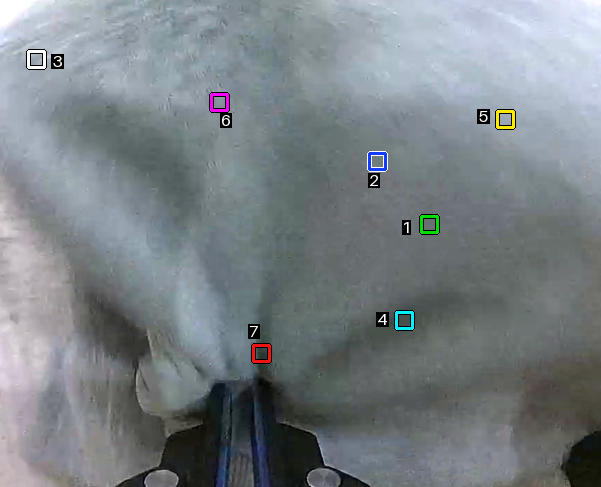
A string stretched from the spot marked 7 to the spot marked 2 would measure 7.9 cm.
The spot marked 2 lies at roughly 14.9 cm from the camera.
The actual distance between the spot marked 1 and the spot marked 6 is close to 8.9 cm.
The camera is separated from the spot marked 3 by 14.7 cm.
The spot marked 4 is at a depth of 14.8 cm.
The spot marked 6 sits 14.9 cm from the camera.
